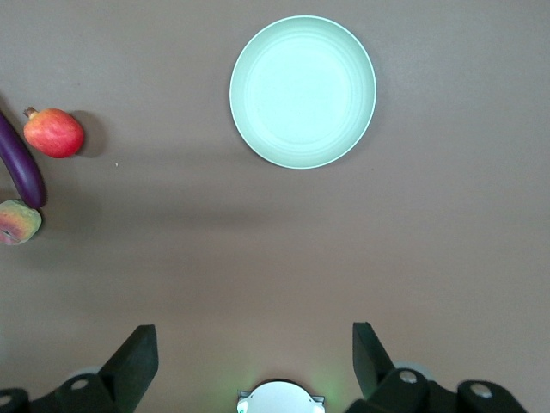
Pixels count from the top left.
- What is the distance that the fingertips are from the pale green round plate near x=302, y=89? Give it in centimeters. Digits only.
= 44.1
